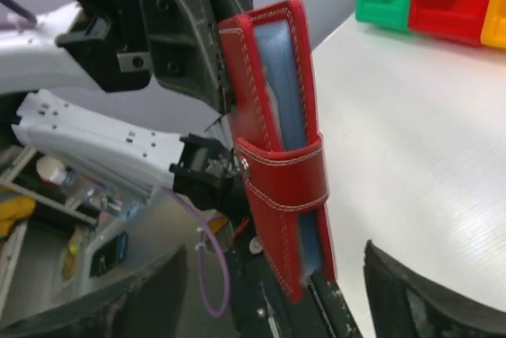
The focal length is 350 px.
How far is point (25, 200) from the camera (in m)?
2.24
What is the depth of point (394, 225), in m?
0.41
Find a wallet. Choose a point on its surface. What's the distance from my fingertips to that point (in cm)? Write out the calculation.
Where the fingertips would meet: at (275, 254), depth ~ 14.9 cm
Wallet: at (278, 143), depth ~ 11.1 cm
Forward = object depth - fingertip depth = 11.1 - 14.9 = -3.8 cm
Right of the fingertips ~ 0.3 cm
Down from the fingertips ~ -4.0 cm
Total distance = sqrt(forward**2 + right**2 + down**2) = sqrt((-3.8)**2 + 0.3**2 + (-4.0)**2) = 5.5 cm
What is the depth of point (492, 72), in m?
0.42
